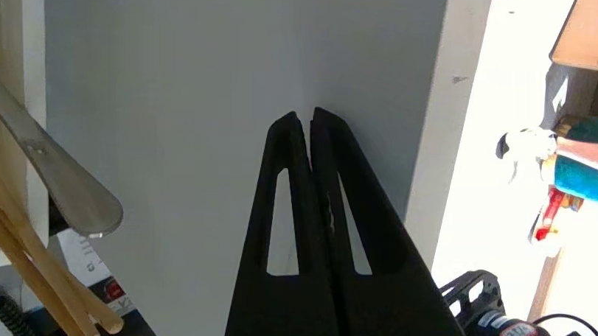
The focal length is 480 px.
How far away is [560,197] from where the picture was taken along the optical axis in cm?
145.4

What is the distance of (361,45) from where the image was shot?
0.14 meters

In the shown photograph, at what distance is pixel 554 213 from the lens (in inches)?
58.80

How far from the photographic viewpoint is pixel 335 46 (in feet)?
0.47

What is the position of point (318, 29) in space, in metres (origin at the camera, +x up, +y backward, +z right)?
(0.042, -0.145, 0.006)

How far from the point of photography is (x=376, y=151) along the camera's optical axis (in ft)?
0.45

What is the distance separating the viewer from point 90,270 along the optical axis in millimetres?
664

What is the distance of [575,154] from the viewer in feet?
4.25

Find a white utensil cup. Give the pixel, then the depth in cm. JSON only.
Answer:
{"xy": [29, 31], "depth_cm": 25.0}

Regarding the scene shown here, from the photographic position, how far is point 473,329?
56.2 centimetres
